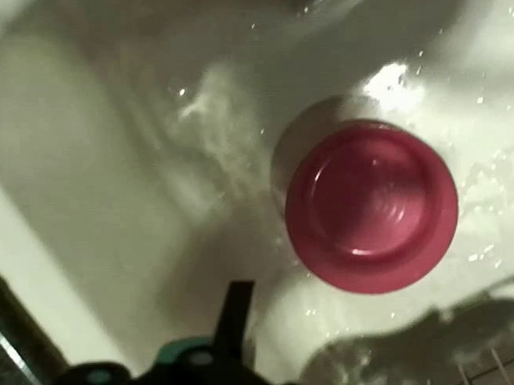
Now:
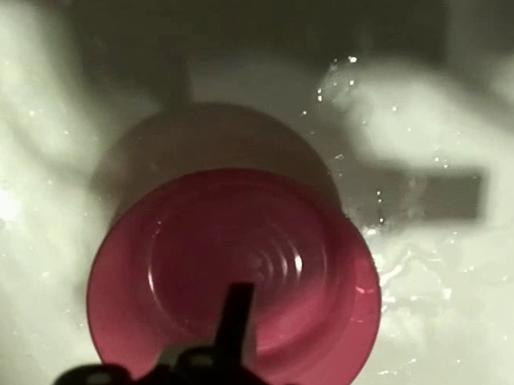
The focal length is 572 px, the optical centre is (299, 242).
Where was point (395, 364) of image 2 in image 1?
[480, 249]
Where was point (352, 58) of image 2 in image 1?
[416, 54]
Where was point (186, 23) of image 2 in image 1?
[314, 55]
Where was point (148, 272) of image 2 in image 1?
[313, 211]
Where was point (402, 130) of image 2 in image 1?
[456, 91]
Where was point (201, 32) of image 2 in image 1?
[323, 58]
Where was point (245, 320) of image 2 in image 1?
on the gripper
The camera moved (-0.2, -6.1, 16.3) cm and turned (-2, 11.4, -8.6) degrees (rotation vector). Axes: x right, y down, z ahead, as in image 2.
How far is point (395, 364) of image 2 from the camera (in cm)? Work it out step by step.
In image 1: (480, 249)
Lens distortion: small
With the camera's turn undone = (480, 249) rotated by (2, -11.4, 8.6) degrees = (360, 247)
Parallax in y = 247 - 364 = -117 px
Pixels from centre = 247 - 242 = 5 px
Depth = (focal length * move down - pixels from centre * move ahead) / parallax = (572 * (-6.1) - 5 * 16.3) / (-117) = (-3489.2 - 81.5) / (-117) = -3570.7 / (-117) = 30.5 cm
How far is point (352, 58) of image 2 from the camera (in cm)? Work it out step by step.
In image 1: (416, 54)
Lens distortion: small
With the camera's turn undone = (416, 54) rotated by (2, -11.4, 8.6) degrees = (329, 48)
Parallax in x = 329 - 352 = -23 px
Pixels from centre = 329 - 299 = 30 px
Depth = (focal length * move right - pixels from centre * move ahead) / parallax = (572 * (-0.2) - 30 * 16.3) / (-23) = (-114.4 - 489) / (-23) = -603.4 / (-23) = 26.2 cm
